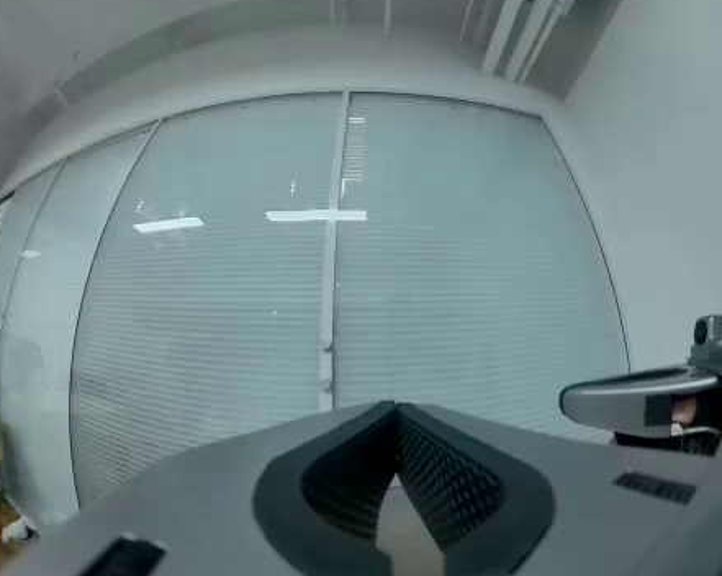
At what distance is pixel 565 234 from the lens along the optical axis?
0.77 metres

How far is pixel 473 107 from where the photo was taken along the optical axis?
1022 mm

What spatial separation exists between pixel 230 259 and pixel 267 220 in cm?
17.9

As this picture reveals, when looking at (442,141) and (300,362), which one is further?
(442,141)

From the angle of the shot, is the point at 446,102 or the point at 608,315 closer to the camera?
the point at 608,315

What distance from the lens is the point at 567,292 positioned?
2.292 feet

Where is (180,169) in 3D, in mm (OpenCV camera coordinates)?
(-792, -505, 909)

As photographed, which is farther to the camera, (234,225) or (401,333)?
(234,225)

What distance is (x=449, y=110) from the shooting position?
1.00 metres

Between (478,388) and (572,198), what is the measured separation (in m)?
0.94

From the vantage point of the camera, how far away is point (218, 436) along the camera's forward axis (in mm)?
604

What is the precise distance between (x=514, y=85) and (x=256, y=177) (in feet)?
5.40

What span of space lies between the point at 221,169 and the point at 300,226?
0.47m

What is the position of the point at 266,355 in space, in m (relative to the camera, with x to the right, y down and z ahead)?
(-0.269, 0.190, 0.674)

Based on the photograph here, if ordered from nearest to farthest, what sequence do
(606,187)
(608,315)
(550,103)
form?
(608,315) → (606,187) → (550,103)

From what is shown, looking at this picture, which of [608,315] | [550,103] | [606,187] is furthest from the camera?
[550,103]

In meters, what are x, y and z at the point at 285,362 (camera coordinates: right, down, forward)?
(-0.211, 0.205, 0.666)

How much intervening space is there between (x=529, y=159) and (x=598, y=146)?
48.3cm

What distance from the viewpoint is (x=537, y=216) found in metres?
0.80

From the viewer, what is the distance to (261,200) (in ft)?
2.74

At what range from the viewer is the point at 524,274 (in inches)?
28.61

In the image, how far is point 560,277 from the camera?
0.72m

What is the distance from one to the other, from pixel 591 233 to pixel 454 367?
0.86 metres
